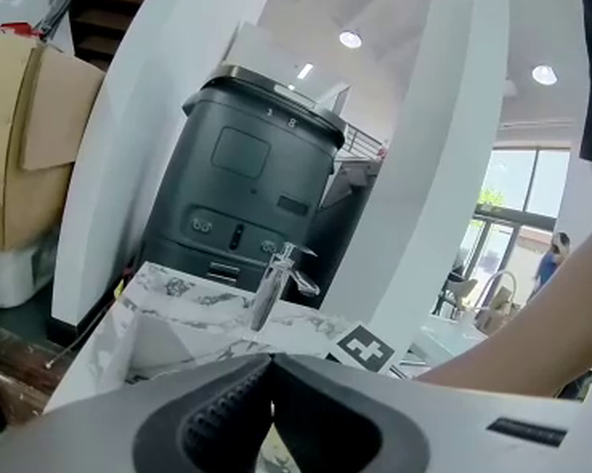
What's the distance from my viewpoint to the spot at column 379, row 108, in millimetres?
4383
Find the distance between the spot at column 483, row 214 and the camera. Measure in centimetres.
520.3
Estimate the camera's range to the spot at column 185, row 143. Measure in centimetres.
68.3
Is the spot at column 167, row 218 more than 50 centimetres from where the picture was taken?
Yep.
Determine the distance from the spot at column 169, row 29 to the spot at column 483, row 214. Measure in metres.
6.799
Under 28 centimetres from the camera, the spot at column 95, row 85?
Nope.
